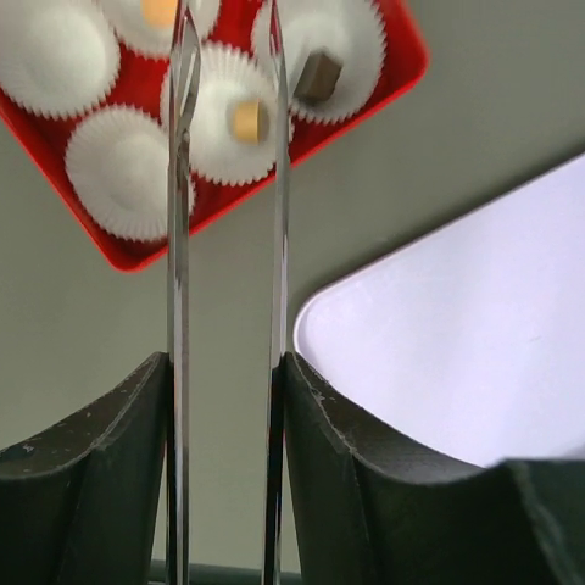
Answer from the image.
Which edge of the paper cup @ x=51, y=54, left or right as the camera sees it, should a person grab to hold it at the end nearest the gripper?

Right.

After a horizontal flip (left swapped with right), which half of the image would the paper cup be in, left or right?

Right.

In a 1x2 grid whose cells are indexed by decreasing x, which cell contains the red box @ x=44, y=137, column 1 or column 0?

Column 1.

